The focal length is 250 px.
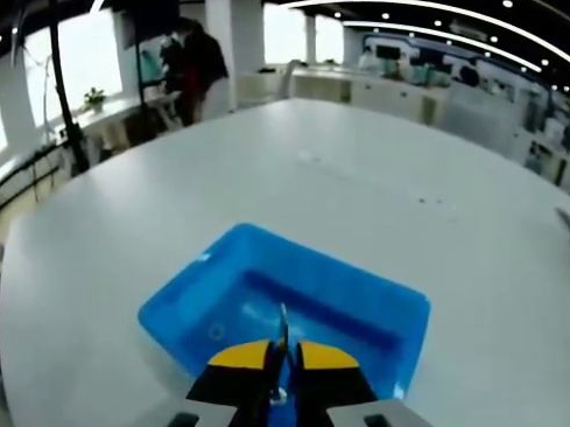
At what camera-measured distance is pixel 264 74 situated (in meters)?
2.80

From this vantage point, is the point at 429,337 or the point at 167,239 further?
the point at 167,239

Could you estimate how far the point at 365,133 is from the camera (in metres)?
0.61

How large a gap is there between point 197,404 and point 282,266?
0.16m

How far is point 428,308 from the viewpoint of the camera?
0.465ft

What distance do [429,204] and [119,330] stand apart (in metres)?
0.44

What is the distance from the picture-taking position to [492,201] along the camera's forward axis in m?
0.35

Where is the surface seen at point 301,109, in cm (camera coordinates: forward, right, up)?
(84.4, 6.0, 38.0)

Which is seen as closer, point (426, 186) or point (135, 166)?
point (426, 186)

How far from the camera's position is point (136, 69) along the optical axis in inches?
47.51

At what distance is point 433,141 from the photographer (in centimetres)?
59.6

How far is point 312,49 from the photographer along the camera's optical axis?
4.50 meters

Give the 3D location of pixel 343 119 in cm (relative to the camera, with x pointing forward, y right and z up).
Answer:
(72.5, 18.3, 29.6)

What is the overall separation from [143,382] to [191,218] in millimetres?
221

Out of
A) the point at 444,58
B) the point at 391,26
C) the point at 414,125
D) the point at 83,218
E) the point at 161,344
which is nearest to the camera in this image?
the point at 161,344

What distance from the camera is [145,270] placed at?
0.24 m

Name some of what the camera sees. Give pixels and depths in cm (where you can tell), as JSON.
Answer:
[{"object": "blue container", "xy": [171, 321], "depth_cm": 16.0}, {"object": "tweezers", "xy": [281, 329]}]

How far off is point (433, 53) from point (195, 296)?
5.48 metres
